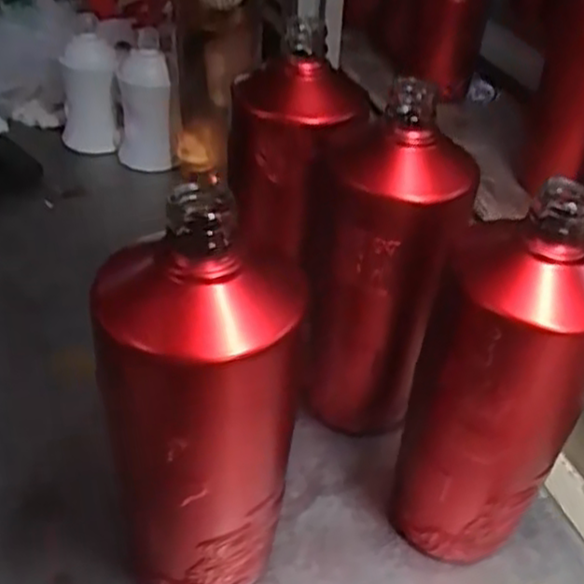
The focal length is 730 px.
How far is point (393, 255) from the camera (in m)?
0.397
